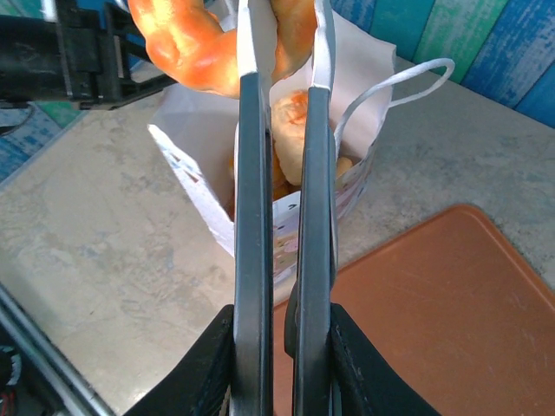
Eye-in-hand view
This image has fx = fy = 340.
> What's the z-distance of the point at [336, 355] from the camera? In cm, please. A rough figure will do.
That's 8 cm.
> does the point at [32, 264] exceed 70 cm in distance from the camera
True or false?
False.
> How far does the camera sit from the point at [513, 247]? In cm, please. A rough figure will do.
45 cm, roughly.
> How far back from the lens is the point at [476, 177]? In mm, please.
Approximately 504 mm.
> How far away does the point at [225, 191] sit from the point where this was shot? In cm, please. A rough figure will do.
I'd estimate 44 cm.
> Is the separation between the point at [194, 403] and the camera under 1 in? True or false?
False.
